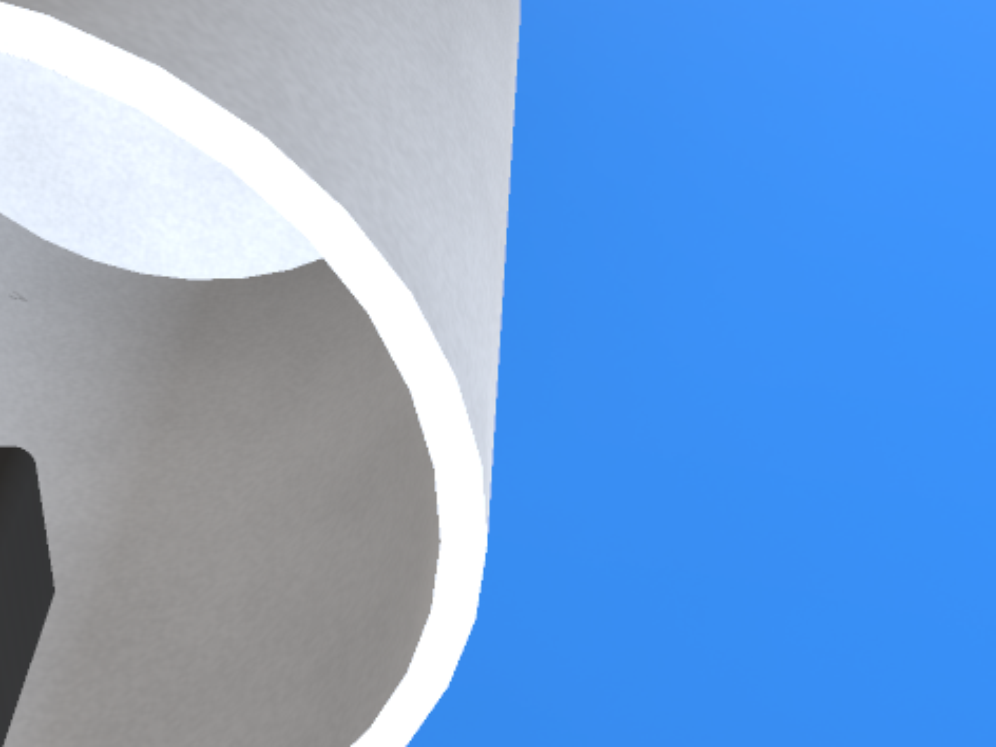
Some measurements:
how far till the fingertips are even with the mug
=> 82 millimeters
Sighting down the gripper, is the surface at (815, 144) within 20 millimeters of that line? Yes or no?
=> no
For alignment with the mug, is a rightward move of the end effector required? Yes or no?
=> no
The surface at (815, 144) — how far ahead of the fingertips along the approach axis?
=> 82 millimeters
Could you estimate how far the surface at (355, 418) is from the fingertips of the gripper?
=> 52 millimeters
